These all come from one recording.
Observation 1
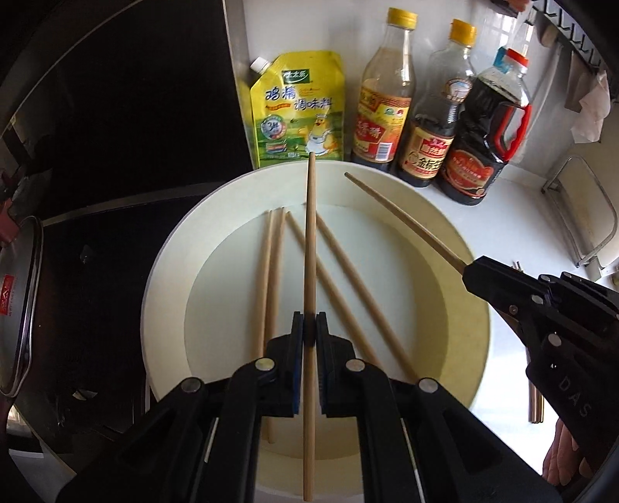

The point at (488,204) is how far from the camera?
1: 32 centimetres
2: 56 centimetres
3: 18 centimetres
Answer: 1
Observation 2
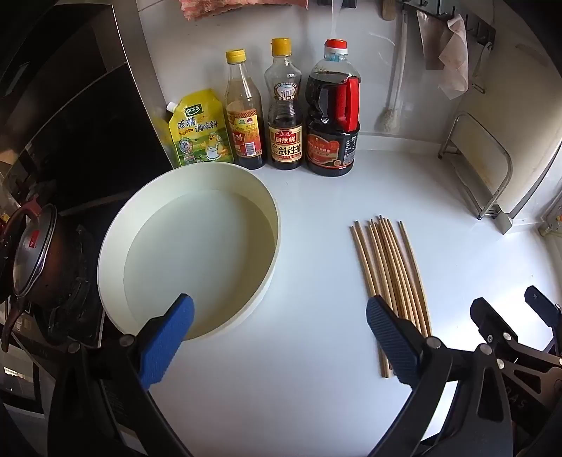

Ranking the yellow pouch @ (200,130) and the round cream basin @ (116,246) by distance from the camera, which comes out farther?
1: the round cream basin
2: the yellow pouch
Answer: 2
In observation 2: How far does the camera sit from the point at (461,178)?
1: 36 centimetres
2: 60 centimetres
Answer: 1
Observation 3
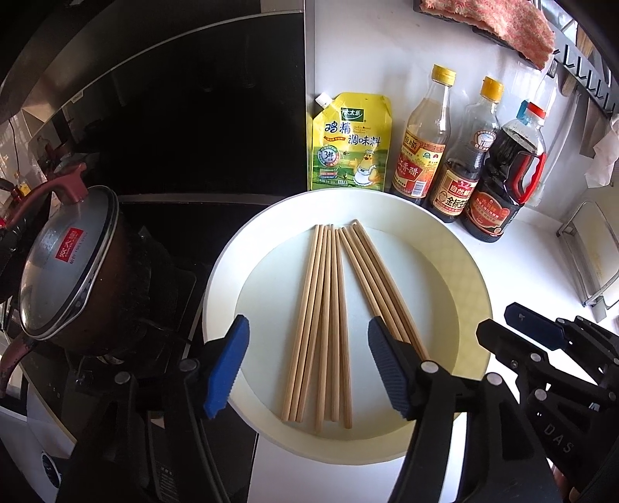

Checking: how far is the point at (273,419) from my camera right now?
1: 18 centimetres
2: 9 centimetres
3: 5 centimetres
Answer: 1
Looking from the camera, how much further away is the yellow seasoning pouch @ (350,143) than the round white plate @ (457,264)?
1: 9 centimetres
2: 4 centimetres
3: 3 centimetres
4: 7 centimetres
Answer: 1
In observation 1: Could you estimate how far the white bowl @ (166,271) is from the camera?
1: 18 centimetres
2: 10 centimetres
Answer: 1
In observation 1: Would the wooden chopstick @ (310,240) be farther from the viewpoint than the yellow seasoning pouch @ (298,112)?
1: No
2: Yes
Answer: 1
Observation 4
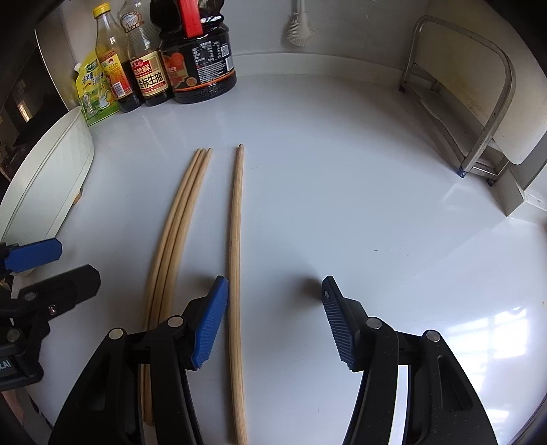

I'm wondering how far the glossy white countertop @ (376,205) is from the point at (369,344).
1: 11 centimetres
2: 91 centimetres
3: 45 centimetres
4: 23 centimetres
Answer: 1
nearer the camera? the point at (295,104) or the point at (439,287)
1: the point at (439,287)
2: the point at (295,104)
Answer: 1
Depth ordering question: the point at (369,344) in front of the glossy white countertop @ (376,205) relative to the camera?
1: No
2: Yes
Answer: 2
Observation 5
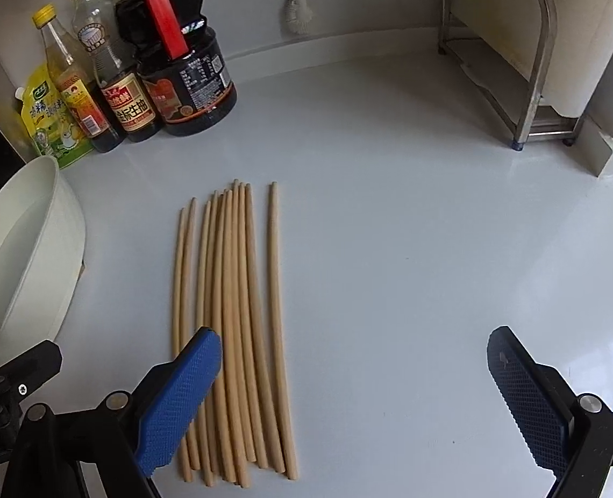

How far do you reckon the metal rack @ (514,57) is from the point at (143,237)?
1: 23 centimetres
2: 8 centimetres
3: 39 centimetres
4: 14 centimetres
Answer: 3
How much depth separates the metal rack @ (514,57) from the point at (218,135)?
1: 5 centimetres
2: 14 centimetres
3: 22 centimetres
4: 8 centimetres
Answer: 2
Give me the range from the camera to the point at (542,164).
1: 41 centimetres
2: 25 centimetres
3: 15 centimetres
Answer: 2
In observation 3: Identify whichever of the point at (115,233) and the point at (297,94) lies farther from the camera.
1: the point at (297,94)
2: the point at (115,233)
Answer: 1
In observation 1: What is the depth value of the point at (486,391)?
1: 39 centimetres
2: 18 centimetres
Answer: 2
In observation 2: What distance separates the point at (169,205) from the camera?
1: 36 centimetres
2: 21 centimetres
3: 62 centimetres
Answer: 1
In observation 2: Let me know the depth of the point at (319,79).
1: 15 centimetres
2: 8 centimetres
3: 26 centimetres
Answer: 3
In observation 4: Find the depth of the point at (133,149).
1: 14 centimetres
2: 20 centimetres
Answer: 2
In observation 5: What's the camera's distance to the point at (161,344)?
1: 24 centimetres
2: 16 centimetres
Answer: 1
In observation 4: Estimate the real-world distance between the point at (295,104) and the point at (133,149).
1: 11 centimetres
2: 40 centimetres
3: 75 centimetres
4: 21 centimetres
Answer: 4
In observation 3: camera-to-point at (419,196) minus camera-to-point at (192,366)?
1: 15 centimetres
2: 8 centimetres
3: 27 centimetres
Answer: 3
